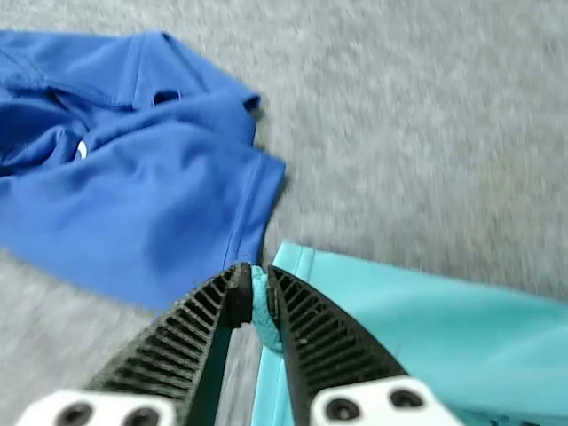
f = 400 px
How much farther away does the surface at (316, 67) sit than the surface at (371, 389)? 205 mm
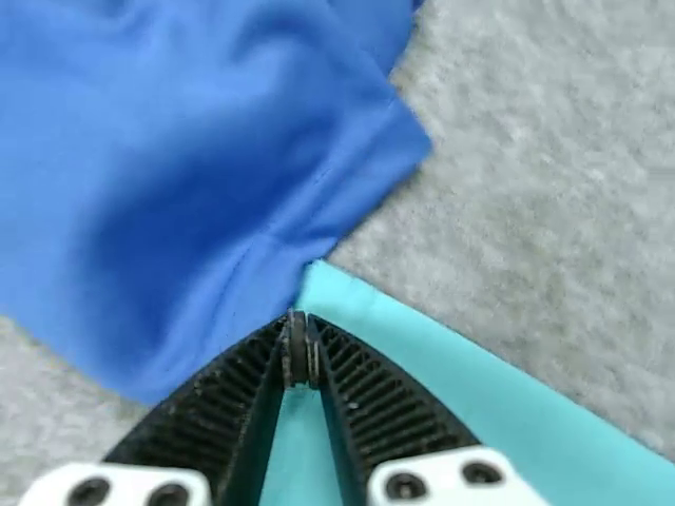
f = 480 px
How much farther away does the teal shirt at (475, 411) sit than the blue shirt at (158, 158)? 24 mm
